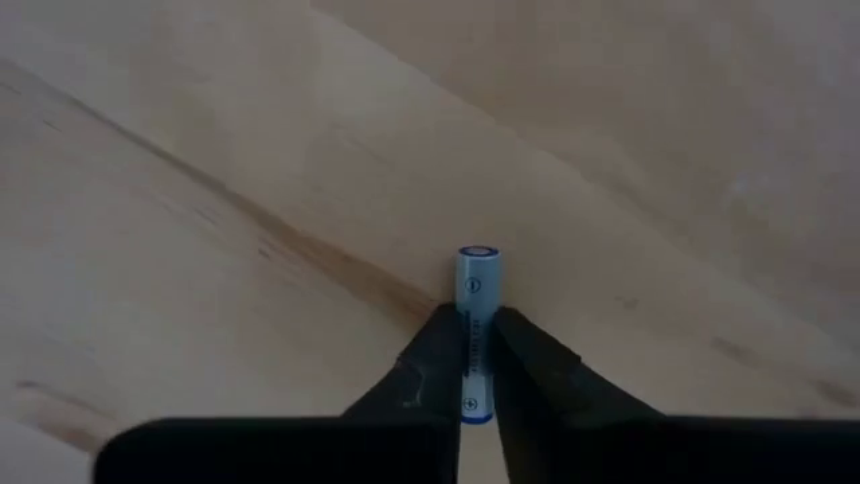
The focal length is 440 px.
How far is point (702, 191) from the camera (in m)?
0.096
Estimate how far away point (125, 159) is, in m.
0.101
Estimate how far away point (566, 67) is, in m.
0.092
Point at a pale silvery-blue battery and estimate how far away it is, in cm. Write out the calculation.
Location: (479, 260)
Edge pixels: (478, 246), (478, 422)
Size in the image = 422 - 246 = 176 px
Physical size: about 4.1 cm
Distance from the camera = focal length * physical size / size in the image = 440 * 4.1 / 176 = 10.2 cm
